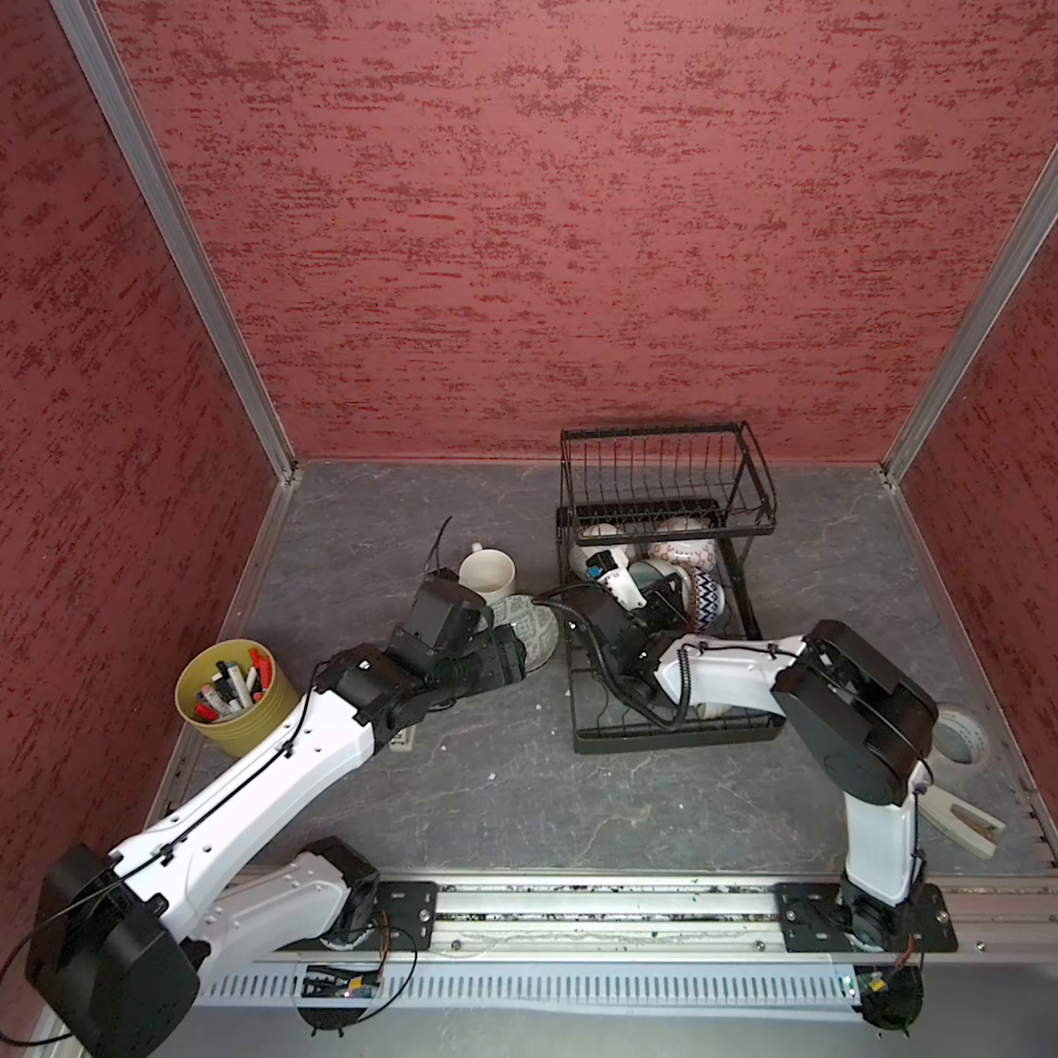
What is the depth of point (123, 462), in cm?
81.7
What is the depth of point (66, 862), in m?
0.407
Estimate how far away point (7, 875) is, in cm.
64.8
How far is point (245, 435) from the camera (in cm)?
113.9
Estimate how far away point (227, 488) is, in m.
1.083
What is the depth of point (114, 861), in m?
0.412
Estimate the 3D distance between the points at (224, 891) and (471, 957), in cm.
32.2
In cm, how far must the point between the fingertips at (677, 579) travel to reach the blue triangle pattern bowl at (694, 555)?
11.4
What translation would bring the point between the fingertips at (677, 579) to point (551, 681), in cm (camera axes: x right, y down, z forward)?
-18.3, 15.5, 2.8
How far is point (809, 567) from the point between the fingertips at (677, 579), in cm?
30.7
